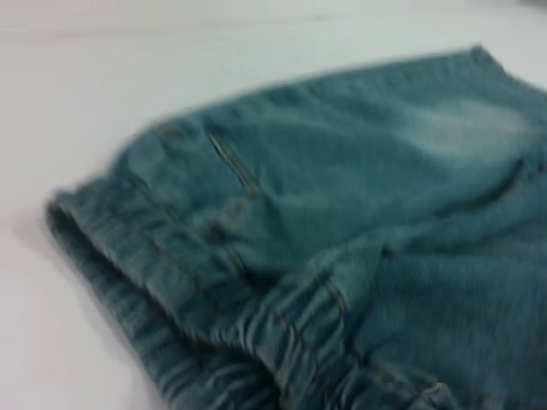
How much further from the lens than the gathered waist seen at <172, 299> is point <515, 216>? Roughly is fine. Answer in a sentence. The range offset of point <515, 216> beyond the gathered waist seen at <172, 299> is 10 cm.
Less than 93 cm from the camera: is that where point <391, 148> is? Yes
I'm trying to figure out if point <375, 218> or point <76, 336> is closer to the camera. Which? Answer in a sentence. Comparing point <375, 218> with point <76, 336>, the nearer to the camera is point <76, 336>.
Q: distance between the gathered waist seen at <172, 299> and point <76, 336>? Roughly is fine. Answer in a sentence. distance from the gathered waist seen at <172, 299> to point <76, 336> is roughly 4 cm
